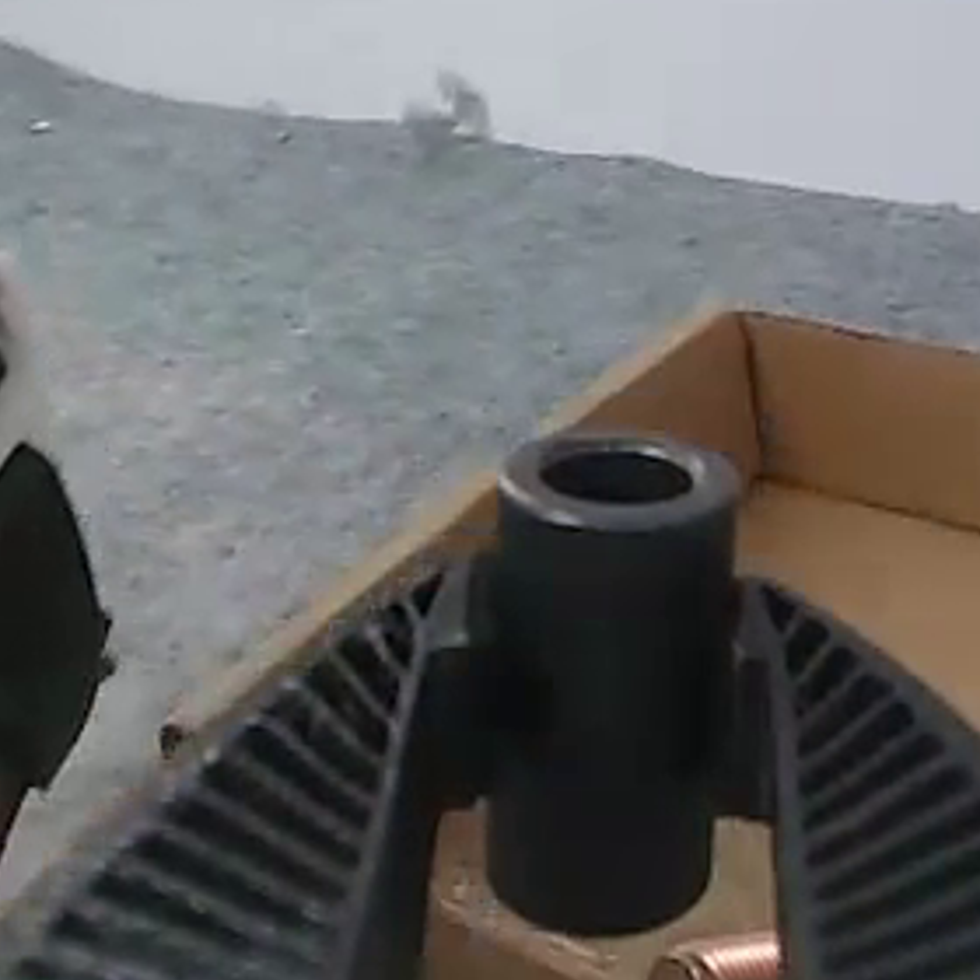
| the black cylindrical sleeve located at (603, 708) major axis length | 3.5 cm |
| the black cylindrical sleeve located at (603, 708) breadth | 1.6 cm |
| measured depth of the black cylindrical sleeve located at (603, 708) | 10.6 cm |
